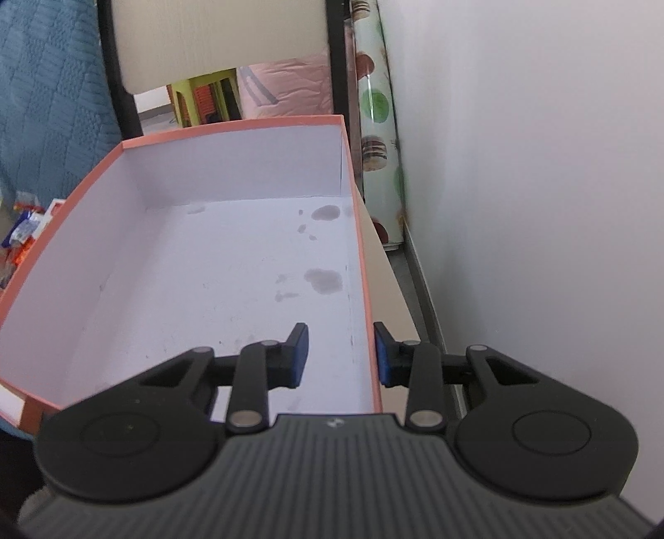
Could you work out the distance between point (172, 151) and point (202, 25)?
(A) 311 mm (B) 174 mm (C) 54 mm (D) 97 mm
B
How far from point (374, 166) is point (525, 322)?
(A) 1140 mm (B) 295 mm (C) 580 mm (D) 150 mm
C
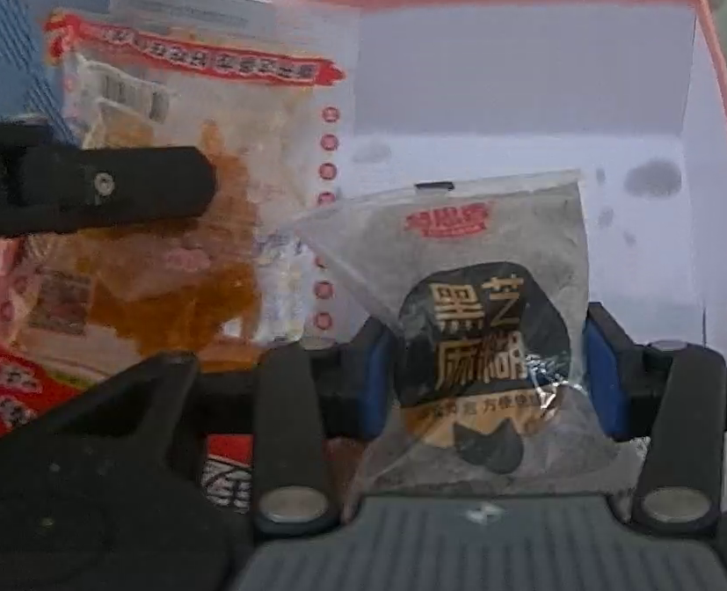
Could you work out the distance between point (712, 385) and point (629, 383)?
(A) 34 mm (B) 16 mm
B
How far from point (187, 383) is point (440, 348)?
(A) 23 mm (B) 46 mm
B
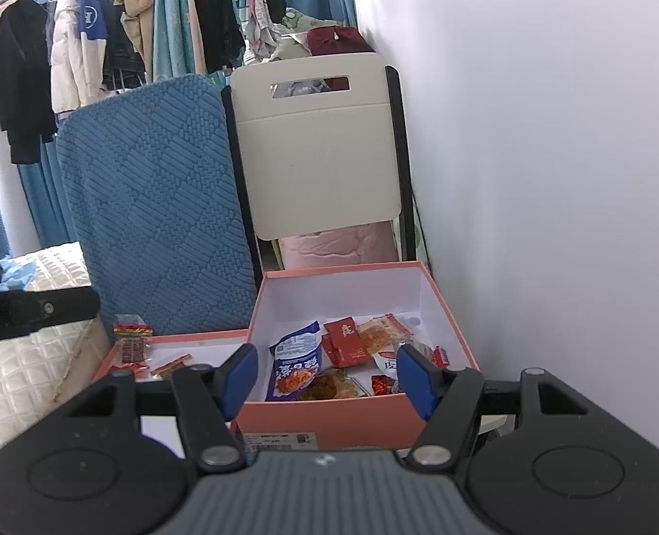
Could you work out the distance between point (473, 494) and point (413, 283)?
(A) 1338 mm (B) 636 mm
B
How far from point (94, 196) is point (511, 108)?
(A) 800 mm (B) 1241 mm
A
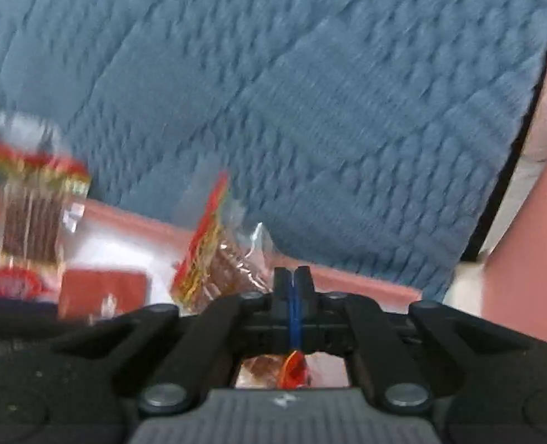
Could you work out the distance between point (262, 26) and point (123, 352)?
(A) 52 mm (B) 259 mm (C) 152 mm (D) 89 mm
C
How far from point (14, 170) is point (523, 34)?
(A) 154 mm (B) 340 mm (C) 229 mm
B
